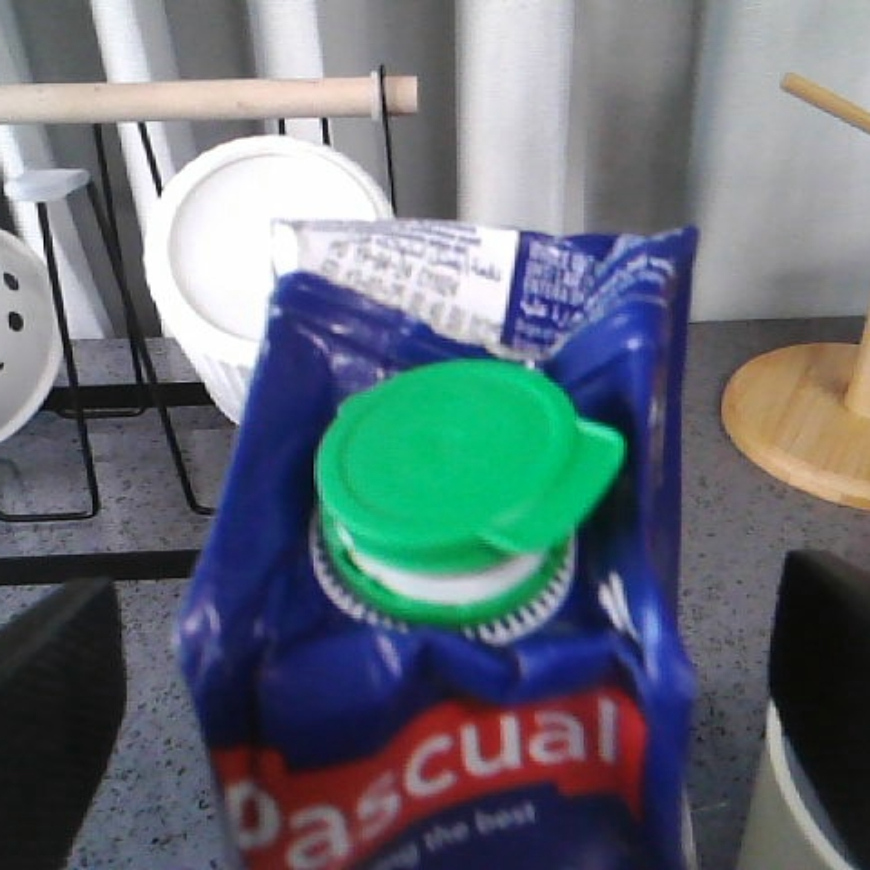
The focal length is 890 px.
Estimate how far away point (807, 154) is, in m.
0.479
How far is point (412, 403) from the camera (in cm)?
9.9
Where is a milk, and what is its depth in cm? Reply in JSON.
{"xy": [435, 725], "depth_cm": 8.3}
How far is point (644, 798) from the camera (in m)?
0.084
